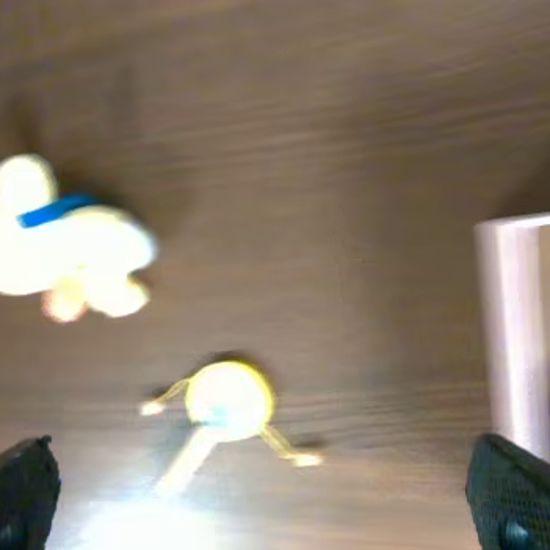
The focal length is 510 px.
The yellow disc @ x=227, y=398 sits 0.32 m from the camera.
The plush toy @ x=47, y=243 has a depth from the camera of 0.30 m.
The real-world width of the yellow disc @ x=227, y=398 is close to 0.06 m.
